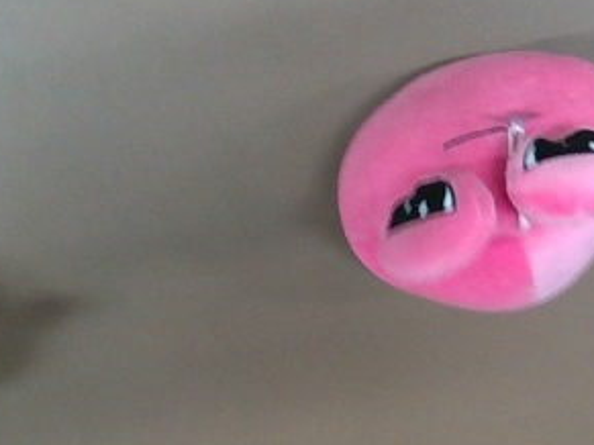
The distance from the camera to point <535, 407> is 60 cm.
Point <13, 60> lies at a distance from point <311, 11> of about 22 cm.
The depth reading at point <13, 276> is 66 cm.
